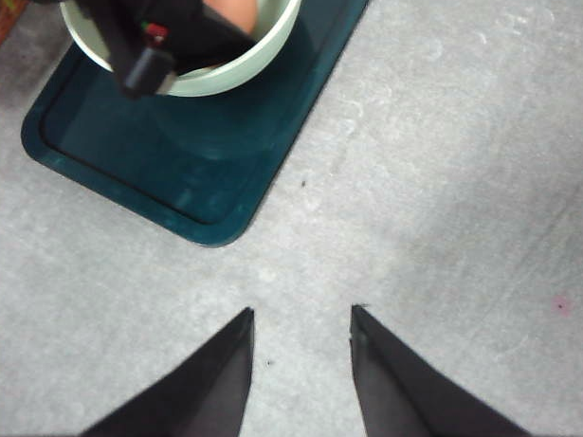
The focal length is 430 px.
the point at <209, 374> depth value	8.6 centimetres
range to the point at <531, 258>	23.9 centimetres
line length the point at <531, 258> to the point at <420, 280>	6.3 centimetres
